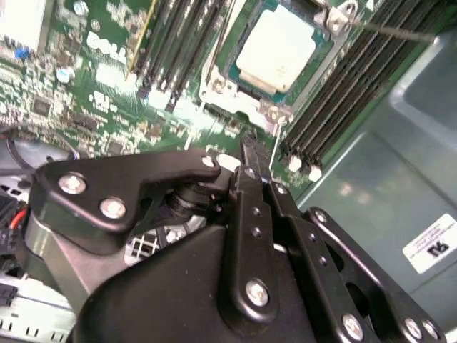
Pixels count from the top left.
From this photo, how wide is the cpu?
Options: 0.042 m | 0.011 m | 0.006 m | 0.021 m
0.042 m
